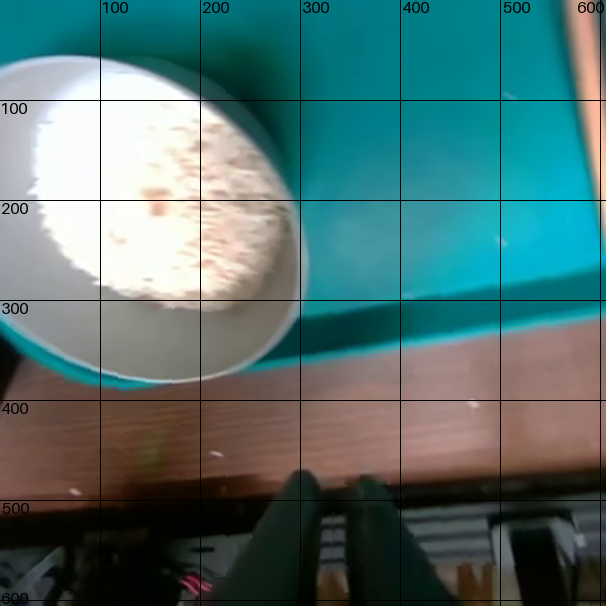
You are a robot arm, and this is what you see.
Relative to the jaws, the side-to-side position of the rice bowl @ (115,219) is 8 cm left.
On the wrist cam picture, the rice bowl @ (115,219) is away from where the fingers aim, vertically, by 1 cm up.
